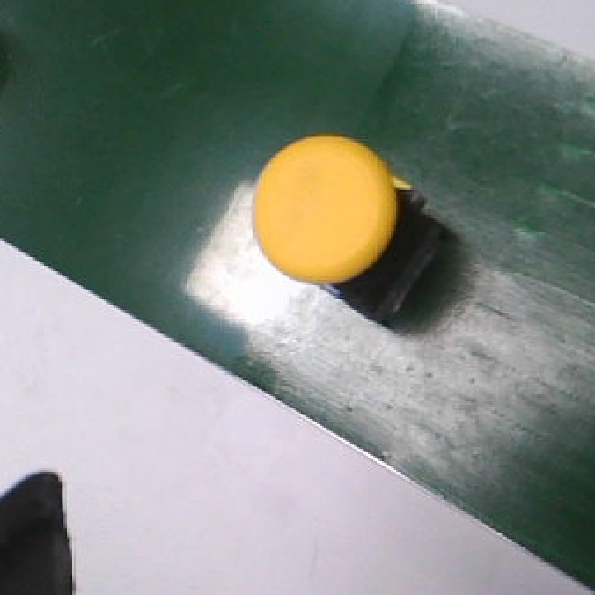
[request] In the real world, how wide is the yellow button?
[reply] In reality, the yellow button is 0.036 m wide.
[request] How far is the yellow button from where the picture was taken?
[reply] The scene depth at the yellow button is 0.211 m.
